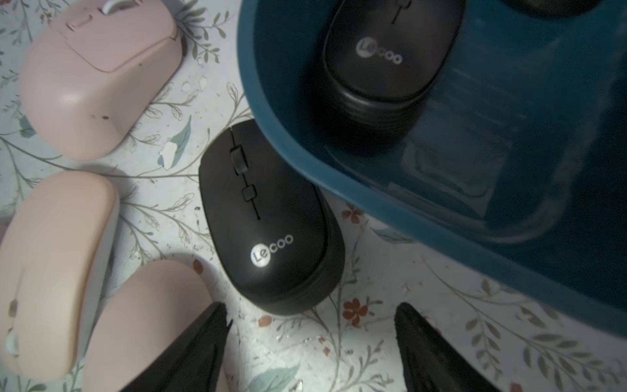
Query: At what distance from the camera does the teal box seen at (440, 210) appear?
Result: Approximately 11.9 centimeters.
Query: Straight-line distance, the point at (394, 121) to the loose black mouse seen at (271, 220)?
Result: Approximately 7.2 centimeters.
